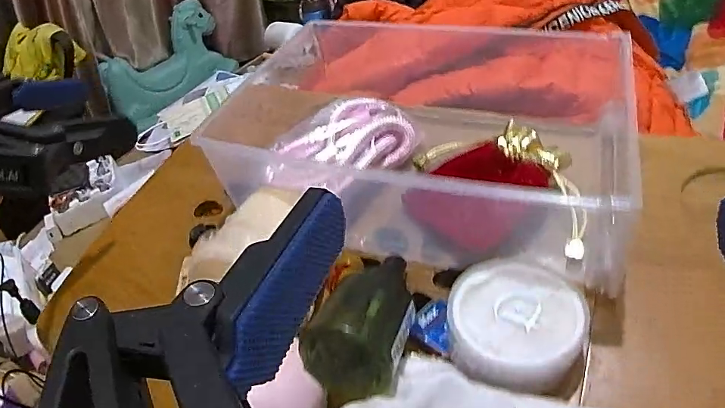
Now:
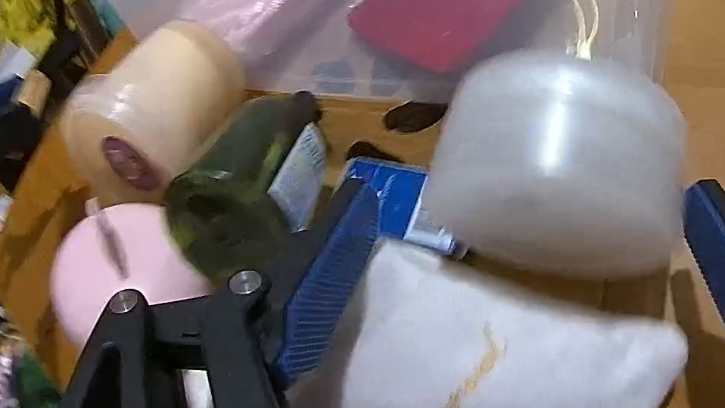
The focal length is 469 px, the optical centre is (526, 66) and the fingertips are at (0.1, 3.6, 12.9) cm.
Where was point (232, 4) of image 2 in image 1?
[308, 173]
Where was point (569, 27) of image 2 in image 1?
[565, 223]
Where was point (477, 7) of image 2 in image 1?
[502, 211]
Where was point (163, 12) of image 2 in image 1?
[255, 176]
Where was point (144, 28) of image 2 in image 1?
[235, 182]
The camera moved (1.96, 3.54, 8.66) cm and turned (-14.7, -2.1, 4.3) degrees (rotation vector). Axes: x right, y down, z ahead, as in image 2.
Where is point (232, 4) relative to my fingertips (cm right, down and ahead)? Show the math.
Match in image 1: (308, 173)
Lens distortion: too large to triangulate
Estimated depth ~ 15.0 cm
Right of the camera ~ -11.0 cm
Down from the camera ~ -2.4 cm
From the fingertips = (right, down, depth) - fingertips = (-11.0, -2.4, 15.0) - (0.1, 3.6, 12.9) = (-11.1, -6.0, 2.1) cm
Would the fingertips close on that exact spot? no
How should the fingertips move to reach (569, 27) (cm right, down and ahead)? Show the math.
Match in image 1: (565, 223)
Lens distortion: too large to triangulate
Estimated depth ~ 13.6 cm
Right of the camera = (x - centre x) * depth / focal length = (569 - 526) * 13.6 / 469 = 1.2 cm
Down from the camera = (y - centre y) * depth / focal length = (27 - 66) * 13.6 / 469 = -1.1 cm
From the fingertips = (right, down, depth) - fingertips = (1.2, -1.1, 13.6) - (0.1, 3.6, 12.9) = (1.1, -4.7, 0.7) cm
Would the fingertips close on that exact spot? no
